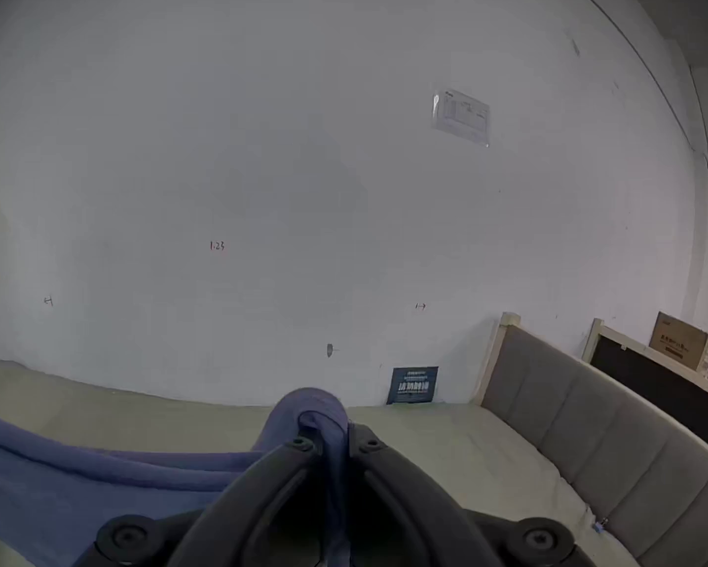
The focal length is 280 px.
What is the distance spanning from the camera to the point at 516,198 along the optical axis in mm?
865

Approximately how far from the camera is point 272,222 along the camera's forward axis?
70.1 cm

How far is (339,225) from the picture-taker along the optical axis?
74.6cm

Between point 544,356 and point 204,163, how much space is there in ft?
3.534

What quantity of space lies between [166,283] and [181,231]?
14.9 cm

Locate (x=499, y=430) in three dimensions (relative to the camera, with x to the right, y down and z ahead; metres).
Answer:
(0.455, 0.441, 0.711)

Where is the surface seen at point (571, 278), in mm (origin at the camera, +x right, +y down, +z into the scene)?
(977, -41, 1023)

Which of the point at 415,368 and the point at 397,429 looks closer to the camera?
the point at 397,429

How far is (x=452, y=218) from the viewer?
0.820 meters

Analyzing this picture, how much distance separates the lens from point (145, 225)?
0.613 metres

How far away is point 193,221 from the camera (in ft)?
2.127

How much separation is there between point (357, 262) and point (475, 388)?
67.1cm

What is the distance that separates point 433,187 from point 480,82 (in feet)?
1.487

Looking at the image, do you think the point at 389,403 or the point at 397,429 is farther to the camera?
the point at 389,403

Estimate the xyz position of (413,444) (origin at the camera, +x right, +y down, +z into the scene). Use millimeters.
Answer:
(168, 433, 670)

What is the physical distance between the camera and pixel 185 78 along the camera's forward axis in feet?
1.808

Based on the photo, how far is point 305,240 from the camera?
2.402ft

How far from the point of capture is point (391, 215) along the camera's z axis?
774 mm

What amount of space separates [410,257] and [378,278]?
115mm

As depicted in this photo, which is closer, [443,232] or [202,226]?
[202,226]

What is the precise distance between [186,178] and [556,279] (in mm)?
1371
